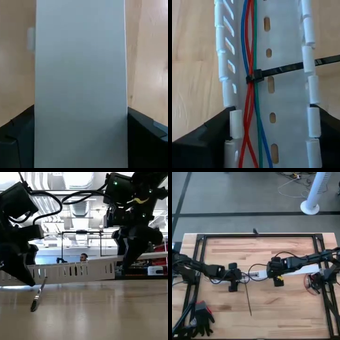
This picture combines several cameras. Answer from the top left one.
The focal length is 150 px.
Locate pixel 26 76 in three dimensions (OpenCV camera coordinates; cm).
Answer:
(-5.4, -0.7, 13.8)

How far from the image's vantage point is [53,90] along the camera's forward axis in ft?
0.244

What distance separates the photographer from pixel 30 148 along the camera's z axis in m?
0.071

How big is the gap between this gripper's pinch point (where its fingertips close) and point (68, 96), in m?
0.037

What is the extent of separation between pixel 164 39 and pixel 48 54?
16.3cm

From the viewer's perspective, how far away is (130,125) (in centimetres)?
8.3

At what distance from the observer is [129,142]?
0.274 ft

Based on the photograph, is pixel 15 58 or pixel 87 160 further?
pixel 15 58

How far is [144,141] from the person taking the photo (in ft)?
0.235

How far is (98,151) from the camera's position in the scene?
0.250ft

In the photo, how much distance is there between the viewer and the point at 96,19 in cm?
7.7

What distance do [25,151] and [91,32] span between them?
64mm

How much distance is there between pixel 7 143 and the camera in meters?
0.048

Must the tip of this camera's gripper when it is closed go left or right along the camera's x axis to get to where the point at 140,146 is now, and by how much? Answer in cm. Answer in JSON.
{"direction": "right", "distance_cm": 2.8}

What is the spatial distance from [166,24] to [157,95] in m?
0.083

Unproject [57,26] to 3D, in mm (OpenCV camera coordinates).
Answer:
(-14, -29, 75)

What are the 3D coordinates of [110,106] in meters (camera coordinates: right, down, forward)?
(0.013, 0.011, 0.078)

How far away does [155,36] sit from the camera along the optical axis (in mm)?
183

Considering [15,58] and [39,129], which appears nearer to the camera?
[39,129]

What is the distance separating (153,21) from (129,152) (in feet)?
0.512

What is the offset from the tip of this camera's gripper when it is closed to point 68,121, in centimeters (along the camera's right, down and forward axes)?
(-0.6, 0.0, -3.5)

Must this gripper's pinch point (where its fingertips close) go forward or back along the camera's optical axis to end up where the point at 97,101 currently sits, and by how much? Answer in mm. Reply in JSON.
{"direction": "back", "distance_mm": 33}

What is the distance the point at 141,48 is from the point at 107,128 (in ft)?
0.420

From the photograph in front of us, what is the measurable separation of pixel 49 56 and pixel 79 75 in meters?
0.017

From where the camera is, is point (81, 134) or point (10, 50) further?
point (10, 50)
